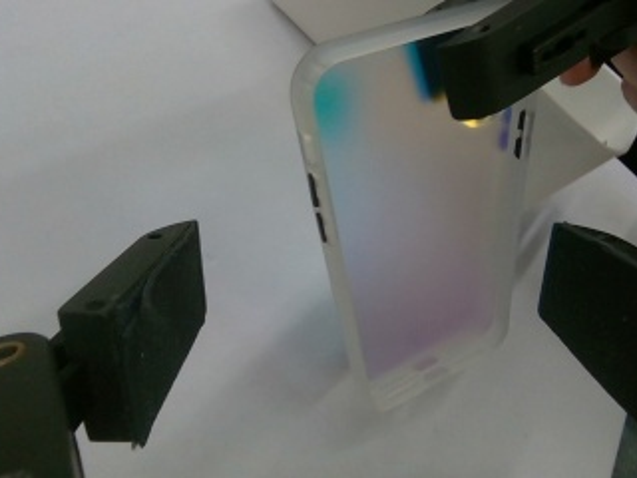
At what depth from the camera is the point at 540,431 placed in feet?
0.794

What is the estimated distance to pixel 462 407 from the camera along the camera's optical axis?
0.231 metres

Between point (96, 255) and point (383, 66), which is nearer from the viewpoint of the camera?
point (383, 66)

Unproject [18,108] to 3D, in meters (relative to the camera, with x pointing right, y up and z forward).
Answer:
(-0.152, 0.066, 0.219)

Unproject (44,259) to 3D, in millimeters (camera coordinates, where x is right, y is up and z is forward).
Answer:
(-119, -9, 189)

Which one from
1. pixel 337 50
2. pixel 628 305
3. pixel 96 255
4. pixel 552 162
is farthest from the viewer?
pixel 552 162

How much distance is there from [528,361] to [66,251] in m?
0.262

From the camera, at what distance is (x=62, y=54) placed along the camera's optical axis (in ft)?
0.802

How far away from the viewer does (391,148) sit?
12.4cm

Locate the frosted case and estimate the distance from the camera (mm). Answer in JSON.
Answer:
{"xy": [415, 218], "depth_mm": 142}

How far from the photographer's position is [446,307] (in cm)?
17.4

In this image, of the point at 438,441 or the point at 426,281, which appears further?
the point at 438,441

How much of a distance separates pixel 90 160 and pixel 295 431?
167 millimetres

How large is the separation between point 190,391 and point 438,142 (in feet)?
0.469

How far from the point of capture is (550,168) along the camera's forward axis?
10.20 inches

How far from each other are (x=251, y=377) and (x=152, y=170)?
4.71 inches

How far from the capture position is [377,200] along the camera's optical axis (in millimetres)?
132

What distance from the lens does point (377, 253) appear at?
144mm
